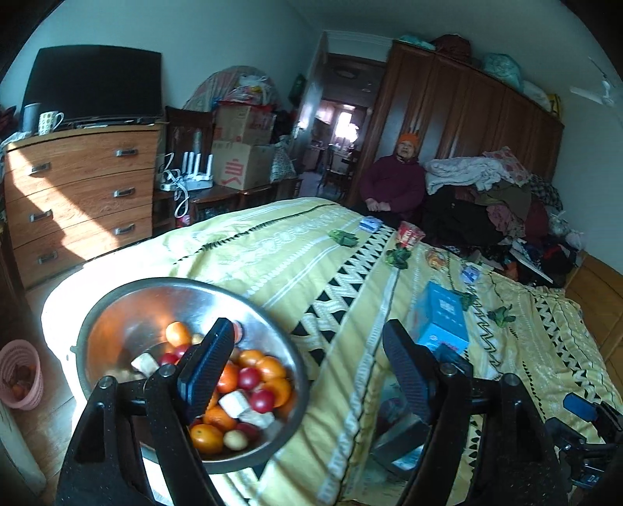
Between the surface at (219, 169) and the surface at (356, 312), which is further from where the shot was taken? Tell me briefly. The surface at (219, 169), I'd say.
Give me the range from the camera to the surface at (183, 185). Tell me briefly. Roughly 1145 mm.
Can you measure the surface at (334, 186) to the surface at (356, 312)? Tell me briefly. Straight line: 4539 mm.
